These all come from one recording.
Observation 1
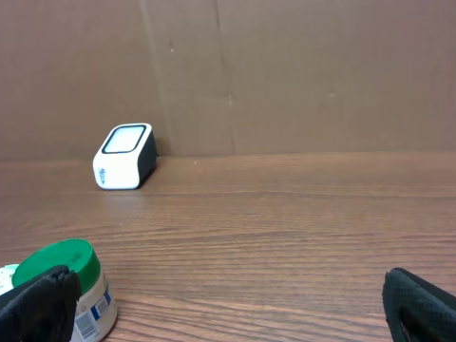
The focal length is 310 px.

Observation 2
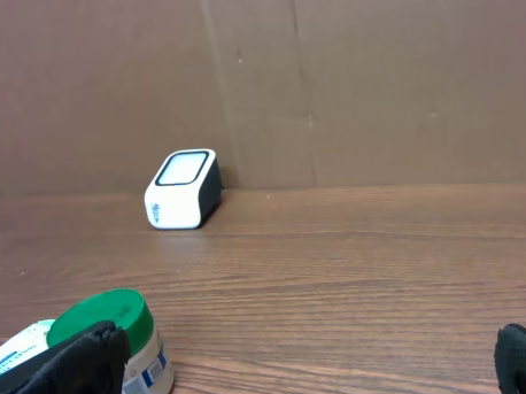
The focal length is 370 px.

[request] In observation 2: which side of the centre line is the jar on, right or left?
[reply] left
